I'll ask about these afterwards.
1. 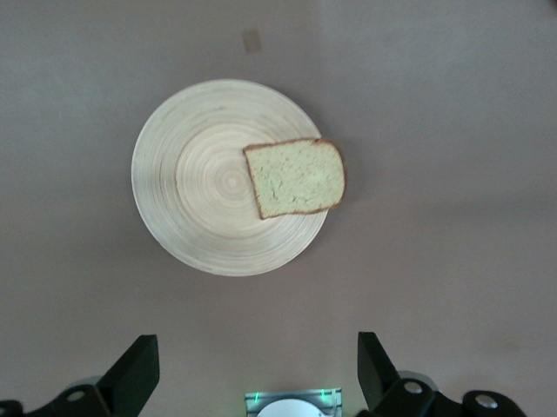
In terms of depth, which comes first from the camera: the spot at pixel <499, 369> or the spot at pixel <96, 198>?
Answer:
the spot at pixel <96, 198>
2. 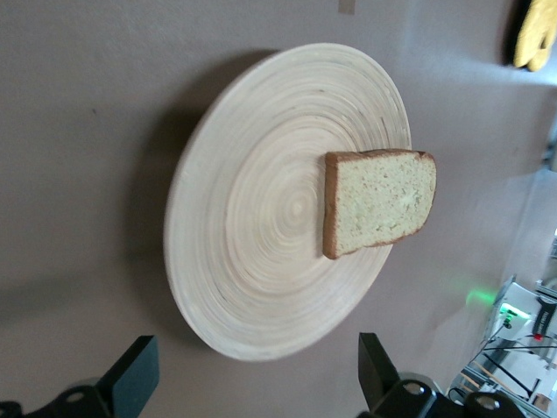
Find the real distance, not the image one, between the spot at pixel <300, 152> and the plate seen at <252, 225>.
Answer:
around 8.3 centimetres
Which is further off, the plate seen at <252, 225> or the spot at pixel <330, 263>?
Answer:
the spot at pixel <330, 263>
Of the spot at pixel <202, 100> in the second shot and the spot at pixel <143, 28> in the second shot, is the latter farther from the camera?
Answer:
no
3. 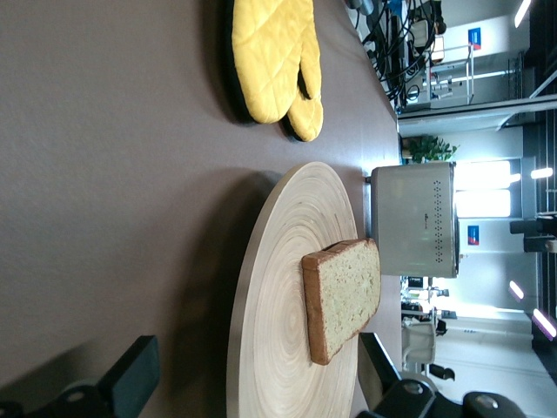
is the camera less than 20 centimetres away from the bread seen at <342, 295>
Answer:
no
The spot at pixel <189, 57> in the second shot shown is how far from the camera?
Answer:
around 24.1 centimetres
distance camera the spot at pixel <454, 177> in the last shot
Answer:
around 70.5 centimetres
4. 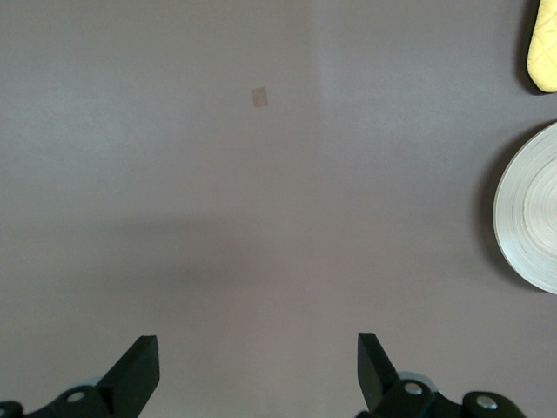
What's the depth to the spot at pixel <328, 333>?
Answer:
around 61.6 centimetres
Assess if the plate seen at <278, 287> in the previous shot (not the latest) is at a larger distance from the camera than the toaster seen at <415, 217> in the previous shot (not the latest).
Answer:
no
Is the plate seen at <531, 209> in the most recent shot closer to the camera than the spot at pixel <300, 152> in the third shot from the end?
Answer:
no
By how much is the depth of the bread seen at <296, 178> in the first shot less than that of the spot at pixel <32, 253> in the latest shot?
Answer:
12.6 centimetres
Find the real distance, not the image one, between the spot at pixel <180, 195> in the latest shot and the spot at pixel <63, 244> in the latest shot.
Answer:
around 24.2 centimetres
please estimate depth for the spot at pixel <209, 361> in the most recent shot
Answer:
around 63.6 centimetres
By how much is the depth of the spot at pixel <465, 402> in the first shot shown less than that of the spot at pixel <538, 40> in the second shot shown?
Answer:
49.2 centimetres
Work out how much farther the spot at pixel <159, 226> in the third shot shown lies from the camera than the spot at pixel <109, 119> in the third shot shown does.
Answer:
around 2.8 centimetres
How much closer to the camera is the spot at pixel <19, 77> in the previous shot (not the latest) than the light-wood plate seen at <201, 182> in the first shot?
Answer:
41.1 centimetres
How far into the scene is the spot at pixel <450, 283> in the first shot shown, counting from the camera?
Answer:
around 58.9 centimetres
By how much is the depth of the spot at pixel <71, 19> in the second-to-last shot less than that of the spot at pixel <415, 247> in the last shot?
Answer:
43.9 centimetres
